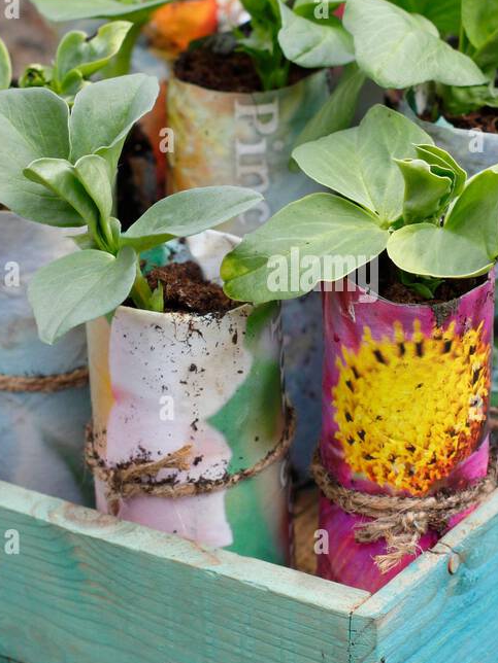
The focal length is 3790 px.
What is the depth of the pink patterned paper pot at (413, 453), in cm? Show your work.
Opposite edges: (380, 295), (374, 592)
True size: about 9.0 cm
Size in pixels = sqrt((380 - 374)^2 + (592 - 295)^2) = 297 px
Depth = focal length * true size / size in pixels = 3790 * 9.0 / 297 = 114.8 cm
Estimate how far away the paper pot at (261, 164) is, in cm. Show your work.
Opposite edges: (301, 79), (301, 479)
True size: about 12.8 cm
Size in pixels = 479 - 79 = 400 px
Depth = focal length * true size / size in pixels = 3790 * 12.8 / 400 = 121.3 cm
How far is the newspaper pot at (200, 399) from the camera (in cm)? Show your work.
Opposite edges: (195, 235), (202, 548)
True size: about 9.5 cm
Size in pixels = sqrt((202 - 195)^2 + (548 - 235)^2) = 313 px
Depth = focal length * true size / size in pixels = 3790 * 9.5 / 313 = 115.0 cm
